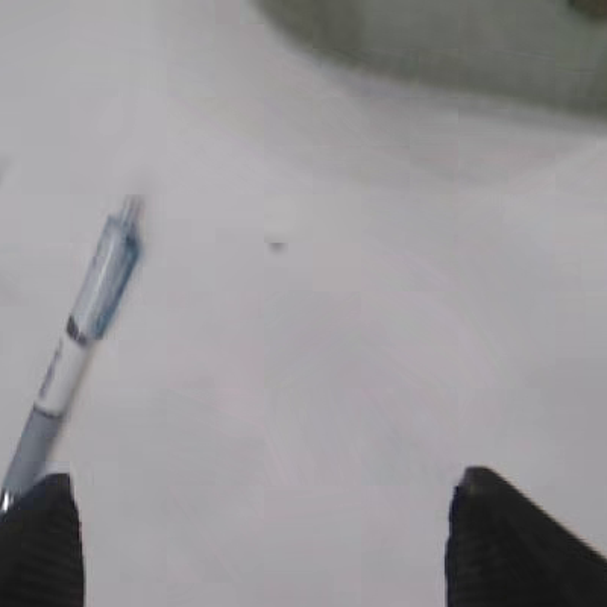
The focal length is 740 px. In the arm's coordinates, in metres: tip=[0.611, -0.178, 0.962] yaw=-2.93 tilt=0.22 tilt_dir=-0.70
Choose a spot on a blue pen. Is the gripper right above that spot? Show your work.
Blue pen: pixel (81, 328)
Where the gripper would land: (313, 294)
Offset right in the picture: about -0.089 m
Offset up in the picture: about -0.013 m
Picture right, in the arm's axes = (cos(yaw), sin(yaw)) = (cos(-2.93), sin(-2.93)) = (-0.978, -0.210)
Picture up, in the arm's axes = (-sin(yaw), cos(yaw)) = (0.210, -0.978)
Move = offset right * picture right + offset up * picture up = -0.089 * (-0.978, -0.210) + (-0.013) * (0.210, -0.978) = (0.084, 0.031) m
New position = tip + move = (0.611, -0.178) + (0.084, 0.031) = (0.695, -0.147) m
Distance to move = sqrt(0.084^2 + 0.031^2) = 0.090 m
Lined up (within 0.02 m)? 0.090 >= 0.02, so no
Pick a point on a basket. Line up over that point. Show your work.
Basket: pixel (506, 61)
Where the gripper would land: (313, 294)
Offset right in the picture: about 0.066 m
Offset up in the picture: about 0.082 m
Picture right, in the arm's axes = (cos(yaw), sin(yaw)) = (cos(-2.93), sin(-2.93)) = (-0.978, -0.210)
Picture up, in the arm's axes = (-sin(yaw), cos(yaw)) = (0.210, -0.978)
Move = offset right * picture right + offset up * picture up = 0.066 * (-0.978, -0.210) + 0.082 * (0.210, -0.978) = (-0.047, -0.094) m
New position = tip + move = (0.611, -0.178) + (-0.047, -0.094) = (0.564, -0.272) m
Distance to move = sqrt((-0.047)^2 + (-0.094)^2) = 0.105 m
Lined up before moving (within 0.02 m)? 0.105 >= 0.02, so no
